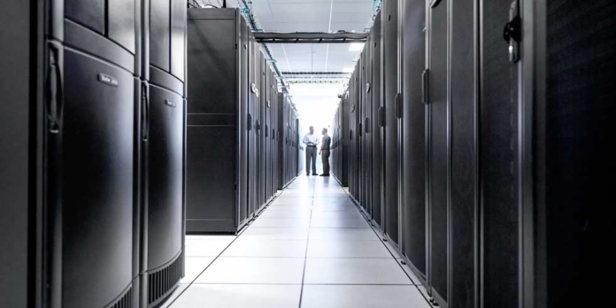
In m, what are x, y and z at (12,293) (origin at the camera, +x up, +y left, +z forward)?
(-0.30, 0.63, 0.81)

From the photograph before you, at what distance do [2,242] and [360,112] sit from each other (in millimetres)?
3476

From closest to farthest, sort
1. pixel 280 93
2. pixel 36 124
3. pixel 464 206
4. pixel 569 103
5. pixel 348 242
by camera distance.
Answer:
pixel 569 103
pixel 36 124
pixel 464 206
pixel 348 242
pixel 280 93

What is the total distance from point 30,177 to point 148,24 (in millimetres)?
700

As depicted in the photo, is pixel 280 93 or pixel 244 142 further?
pixel 280 93

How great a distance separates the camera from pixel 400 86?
2051mm

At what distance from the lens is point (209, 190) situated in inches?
109

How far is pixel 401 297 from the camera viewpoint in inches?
59.4

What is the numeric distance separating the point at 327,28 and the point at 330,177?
4336 mm

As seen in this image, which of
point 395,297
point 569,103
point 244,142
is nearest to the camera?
point 569,103

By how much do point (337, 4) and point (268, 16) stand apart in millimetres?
1358

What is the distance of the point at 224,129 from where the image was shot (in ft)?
9.11

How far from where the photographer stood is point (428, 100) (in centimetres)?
151

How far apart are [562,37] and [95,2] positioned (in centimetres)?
105

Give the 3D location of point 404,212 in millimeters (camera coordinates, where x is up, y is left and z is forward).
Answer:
(-299, -491, 1933)

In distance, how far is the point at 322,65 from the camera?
35.5 ft

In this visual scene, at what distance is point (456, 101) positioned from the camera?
1.19 metres

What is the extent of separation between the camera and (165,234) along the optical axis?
151 cm

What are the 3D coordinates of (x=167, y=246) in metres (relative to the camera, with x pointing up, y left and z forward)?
(-0.37, 0.57, 1.53)

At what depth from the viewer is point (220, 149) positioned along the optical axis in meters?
2.77

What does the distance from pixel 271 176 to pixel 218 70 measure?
2329mm

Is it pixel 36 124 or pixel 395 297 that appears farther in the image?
pixel 395 297

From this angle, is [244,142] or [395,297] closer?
[395,297]
